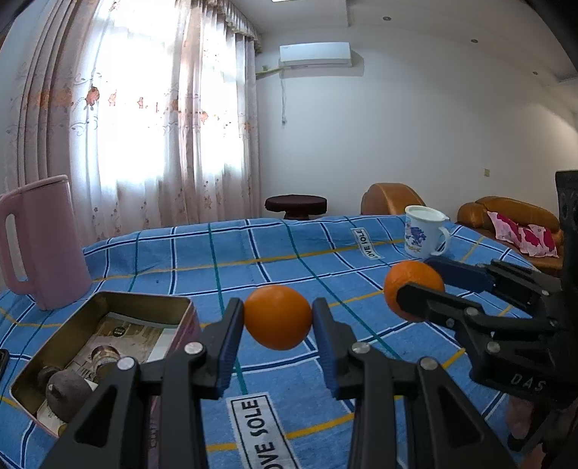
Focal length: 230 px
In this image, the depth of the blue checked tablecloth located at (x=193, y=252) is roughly 16 inches.
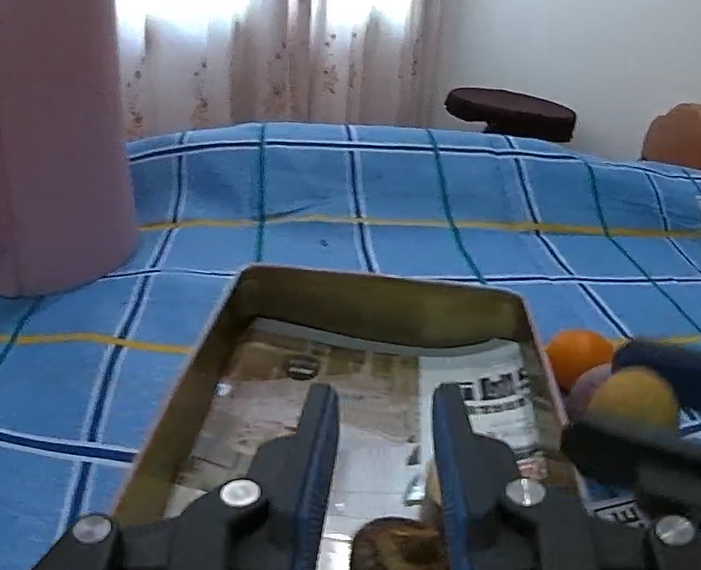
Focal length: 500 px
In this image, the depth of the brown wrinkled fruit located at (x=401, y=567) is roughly 5 inches.
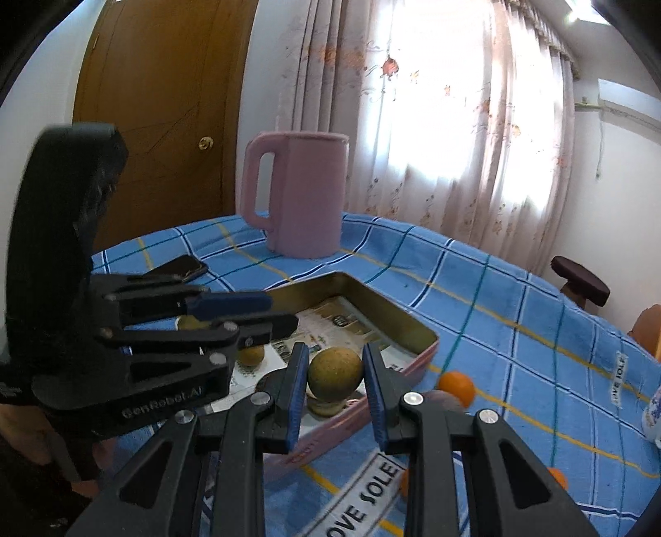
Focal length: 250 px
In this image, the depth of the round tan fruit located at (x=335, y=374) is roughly 4 inches.
